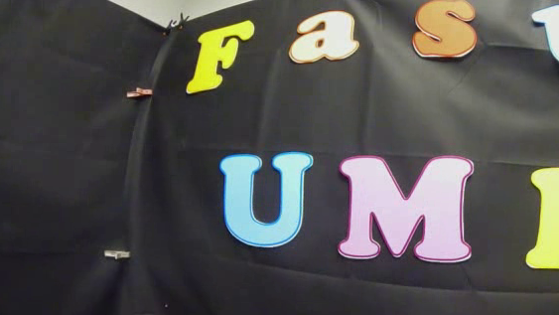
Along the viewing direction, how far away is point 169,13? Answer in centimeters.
It's roughly 157.2 cm from the lens.
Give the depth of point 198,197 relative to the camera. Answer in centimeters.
Depth: 110.2 cm.
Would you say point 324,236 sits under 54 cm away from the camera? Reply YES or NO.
NO
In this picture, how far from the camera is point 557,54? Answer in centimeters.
Roughly 61.5 cm.
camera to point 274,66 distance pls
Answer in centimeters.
Somewhere near 107.8 cm.
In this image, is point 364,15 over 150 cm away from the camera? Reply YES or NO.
NO
